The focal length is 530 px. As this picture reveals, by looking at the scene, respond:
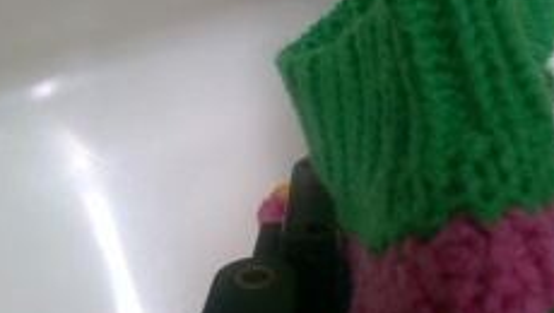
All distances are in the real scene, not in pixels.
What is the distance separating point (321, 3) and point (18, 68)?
0.087 metres

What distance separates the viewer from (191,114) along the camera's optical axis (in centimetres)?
15.5

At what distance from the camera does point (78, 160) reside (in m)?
0.153

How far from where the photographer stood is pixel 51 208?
0.497 feet

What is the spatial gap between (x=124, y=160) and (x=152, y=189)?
1.2cm

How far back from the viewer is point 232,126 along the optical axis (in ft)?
0.509

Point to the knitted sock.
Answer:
[446,184]

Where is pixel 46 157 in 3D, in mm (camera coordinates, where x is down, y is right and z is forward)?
(0, -64, 153)

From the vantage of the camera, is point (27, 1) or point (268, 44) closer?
point (27, 1)

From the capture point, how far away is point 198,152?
0.505ft

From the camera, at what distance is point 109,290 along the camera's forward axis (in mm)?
149

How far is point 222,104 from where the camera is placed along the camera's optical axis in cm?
15.6

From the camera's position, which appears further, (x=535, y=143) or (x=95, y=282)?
(x=95, y=282)

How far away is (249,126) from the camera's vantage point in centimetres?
15.5

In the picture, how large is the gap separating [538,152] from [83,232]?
0.127 m

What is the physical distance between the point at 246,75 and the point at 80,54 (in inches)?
1.82

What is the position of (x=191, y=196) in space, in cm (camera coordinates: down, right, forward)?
(1.1, -2.4, 15.3)

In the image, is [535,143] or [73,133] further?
[73,133]
